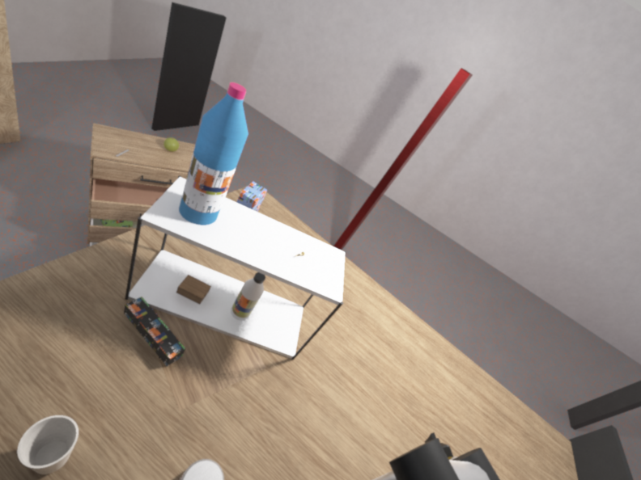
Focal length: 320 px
Let me know the depth of the point at <30, 446>. Reply in plain English.

Maybe 538 mm.

Taking depth into account, what's the distance between the block seen at <193, 289> and the bottle seen at <248, 297>? Reply in plain English.

About 167 mm.

What's the straight distance from the cup seen at <48, 444> over to the point at <179, 248>? Reply in plain English.

Roughly 564 mm in a straight line.

Is the cup seen at <48, 444> more distant from the camera than 300 mm?

Yes

The point at <375, 352> vs the point at <89, 284>: how much deeper into the scene is the first? Reply in plain English.

Something like 285 mm.

Need the closer of the point at <209, 275> and the point at <8, 381> to the camera. Reply in plain English.

The point at <8, 381> is closest.

Estimate the camera's range to the bottle seen at <248, 297>. Reply in plain English.

The bottle seen at <248, 297> sits about 863 mm away.

How far from the camera would you say the block seen at <193, 289> is? Reply in plain English.

Maybe 896 mm.

